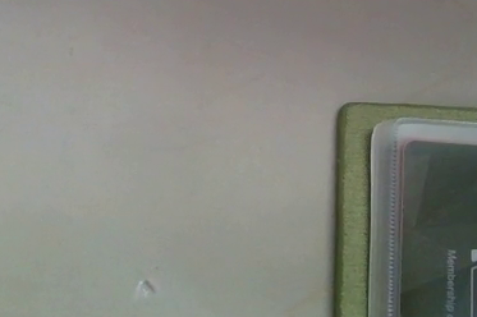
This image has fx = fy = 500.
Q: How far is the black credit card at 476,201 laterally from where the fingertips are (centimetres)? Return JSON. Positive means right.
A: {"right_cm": 6.6}
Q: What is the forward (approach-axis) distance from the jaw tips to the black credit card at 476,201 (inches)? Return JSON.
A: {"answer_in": 1.6}
